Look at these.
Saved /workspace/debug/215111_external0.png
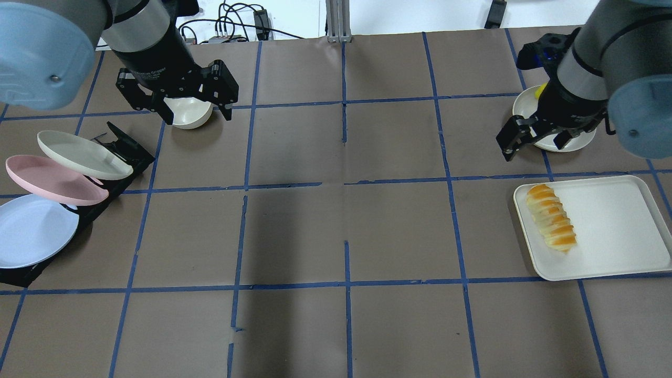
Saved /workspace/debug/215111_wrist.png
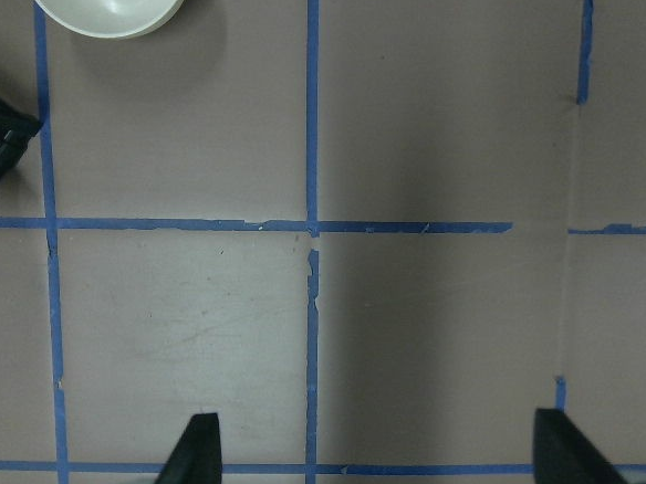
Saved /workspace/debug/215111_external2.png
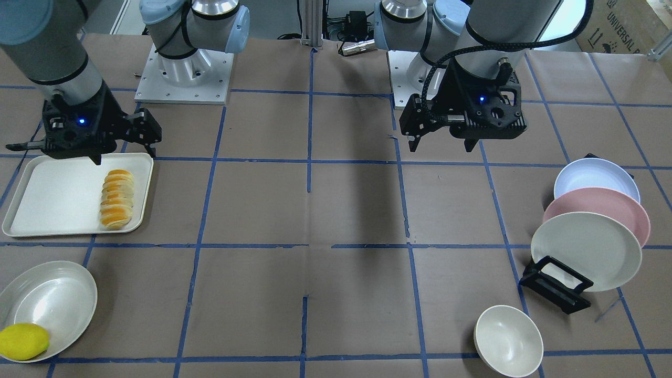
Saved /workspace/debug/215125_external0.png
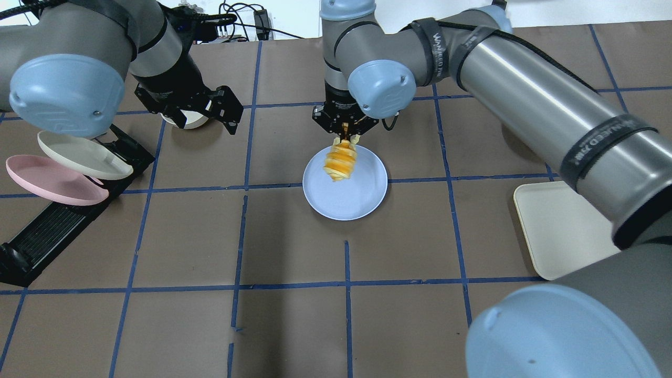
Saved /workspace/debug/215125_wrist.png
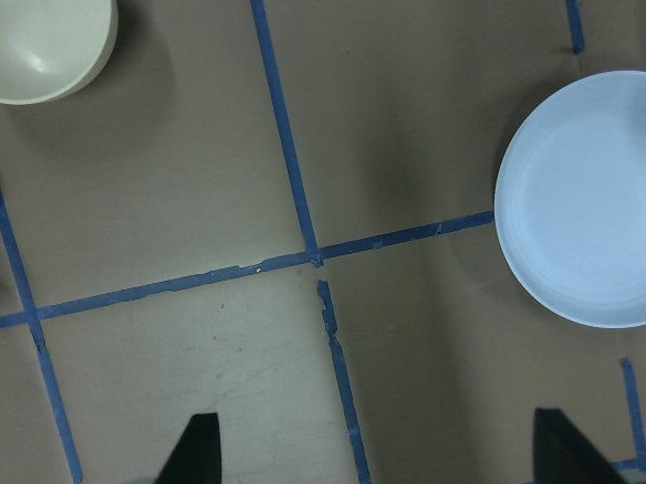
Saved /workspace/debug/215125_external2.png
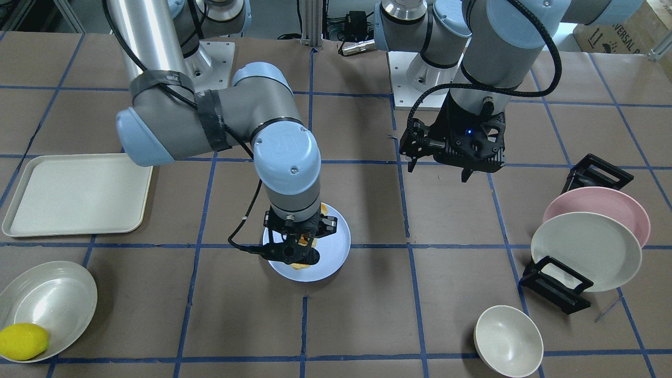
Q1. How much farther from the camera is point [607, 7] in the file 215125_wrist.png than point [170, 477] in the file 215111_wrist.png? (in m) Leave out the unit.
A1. 0.286

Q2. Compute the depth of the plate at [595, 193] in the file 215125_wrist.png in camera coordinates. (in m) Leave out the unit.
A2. 0.415

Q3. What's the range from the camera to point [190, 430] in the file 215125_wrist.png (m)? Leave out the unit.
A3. 0.137

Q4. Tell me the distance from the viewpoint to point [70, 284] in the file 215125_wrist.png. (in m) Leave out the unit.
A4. 0.442

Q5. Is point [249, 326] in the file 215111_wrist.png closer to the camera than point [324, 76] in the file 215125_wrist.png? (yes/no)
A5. No

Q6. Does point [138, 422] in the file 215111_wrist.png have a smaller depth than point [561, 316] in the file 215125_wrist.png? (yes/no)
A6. No

